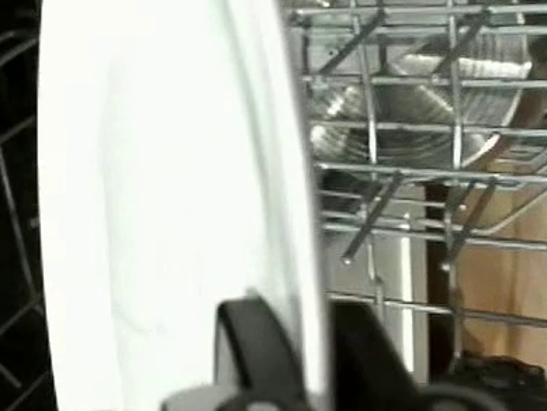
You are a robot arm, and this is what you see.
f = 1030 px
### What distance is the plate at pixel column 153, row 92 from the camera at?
Depth: 218 millimetres.

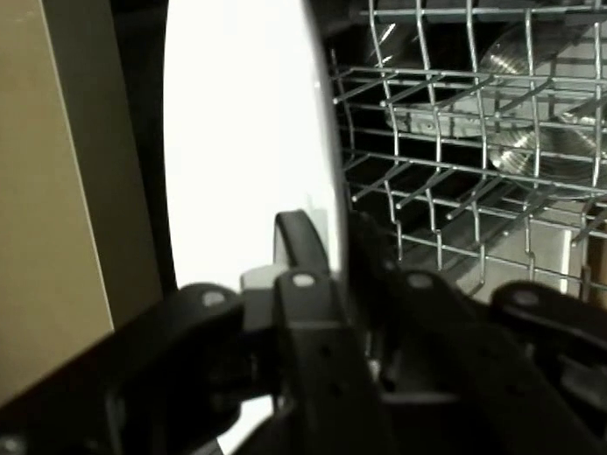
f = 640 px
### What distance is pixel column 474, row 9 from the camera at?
Depth: 481 millimetres.

